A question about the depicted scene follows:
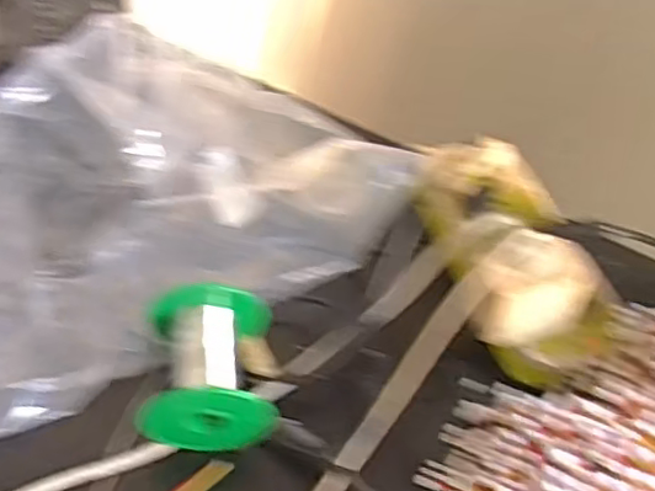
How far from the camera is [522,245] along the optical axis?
1.357 ft

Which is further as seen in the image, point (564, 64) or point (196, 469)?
point (564, 64)

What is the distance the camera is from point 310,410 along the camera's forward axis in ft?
1.639

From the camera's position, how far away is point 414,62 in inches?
41.71

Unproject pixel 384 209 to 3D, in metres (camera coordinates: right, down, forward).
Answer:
(0.037, -0.025, 0.506)

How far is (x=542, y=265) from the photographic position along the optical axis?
0.434m

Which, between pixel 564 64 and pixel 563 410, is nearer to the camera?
pixel 563 410

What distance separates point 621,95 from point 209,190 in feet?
1.974

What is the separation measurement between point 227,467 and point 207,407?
0.043 metres

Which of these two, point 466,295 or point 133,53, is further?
point 133,53

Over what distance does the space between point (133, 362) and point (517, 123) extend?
0.725 metres

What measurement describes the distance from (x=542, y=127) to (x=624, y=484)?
671mm

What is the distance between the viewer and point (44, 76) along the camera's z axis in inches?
20.65

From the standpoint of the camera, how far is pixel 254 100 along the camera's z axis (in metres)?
0.570

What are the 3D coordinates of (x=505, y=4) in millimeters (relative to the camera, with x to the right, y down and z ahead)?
(232, -322, 992)

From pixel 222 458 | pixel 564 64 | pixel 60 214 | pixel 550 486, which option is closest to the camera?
pixel 550 486

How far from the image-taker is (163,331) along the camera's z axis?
439 mm

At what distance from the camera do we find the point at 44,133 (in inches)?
21.61

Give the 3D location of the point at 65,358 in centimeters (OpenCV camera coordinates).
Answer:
(-16.0, 6.9, 43.3)

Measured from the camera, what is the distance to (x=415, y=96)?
1068 mm

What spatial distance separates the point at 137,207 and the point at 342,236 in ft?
0.469

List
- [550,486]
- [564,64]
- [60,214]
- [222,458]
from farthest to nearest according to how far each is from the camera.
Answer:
1. [564,64]
2. [60,214]
3. [222,458]
4. [550,486]

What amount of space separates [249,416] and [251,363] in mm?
47
